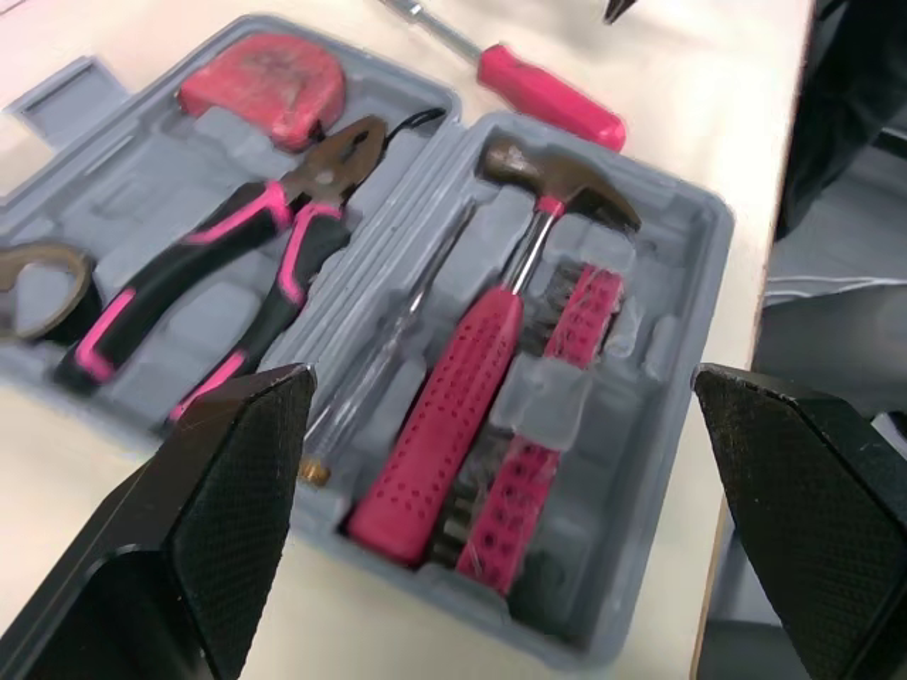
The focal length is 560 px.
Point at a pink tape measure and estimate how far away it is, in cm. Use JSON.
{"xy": [261, 88], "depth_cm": 24.2}
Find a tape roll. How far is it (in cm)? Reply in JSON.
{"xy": [29, 276], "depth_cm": 19.3}
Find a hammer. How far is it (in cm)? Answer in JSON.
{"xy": [482, 354], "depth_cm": 19.3}
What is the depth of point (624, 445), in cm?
19.2
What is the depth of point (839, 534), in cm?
6.4
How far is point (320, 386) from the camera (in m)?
0.180
